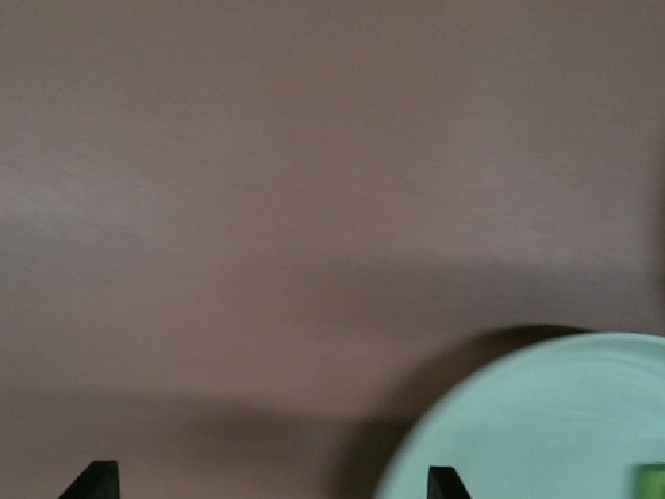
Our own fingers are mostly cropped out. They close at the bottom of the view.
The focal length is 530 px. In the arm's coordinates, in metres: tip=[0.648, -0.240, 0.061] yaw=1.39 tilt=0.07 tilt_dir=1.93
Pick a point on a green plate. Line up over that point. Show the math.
Green plate: at (550, 434)
Spot straight below the gripper: (274, 427)
Gap right in the picture ~ 0.123 m
Gap up in the picture ~ -0.007 m
Picture right, in the arm's axes = (cos(yaw), sin(yaw)) = (cos(1.39), sin(1.39)) = (0.180, 0.984)
Picture up, in the arm's axes = (-sin(yaw), cos(yaw)) = (-0.984, 0.180)
Move = gap right * picture right + gap up * picture up = 0.123 * (0.180, 0.984) + (-0.007) * (-0.984, 0.180) = (0.029, 0.120) m
New position = tip + move = (0.648, -0.240) + (0.029, 0.120) = (0.677, -0.120) m
Length of the move = sqrt(0.029**2 + 0.120**2) = 0.123 m
Lined up already (within 0.02 m)? 0.123 >= 0.02, so no
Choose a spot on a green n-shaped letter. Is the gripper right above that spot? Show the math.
Green n-shaped letter: at (664, 486)
Spot straight below the gripper: (274, 427)
Gap right in the picture ~ 0.175 m
Gap up in the picture ~ -0.032 m
Picture right, in the arm's axes = (cos(yaw), sin(yaw)) = (cos(1.39), sin(1.39)) = (0.180, 0.984)
Picture up, in the arm's axes = (-sin(yaw), cos(yaw)) = (-0.984, 0.180)
Move = gap right * picture right + gap up * picture up = 0.175 * (0.180, 0.984) + (-0.032) * (-0.984, 0.180) = (0.063, 0.166) m
New position = tip + move = (0.648, -0.240) + (0.063, 0.166) = (0.711, -0.074) m
Length of the move = sqrt(0.063**2 + 0.166**2) = 0.178 m
Lined up (within 0.02 m)? 0.178 >= 0.02, so no
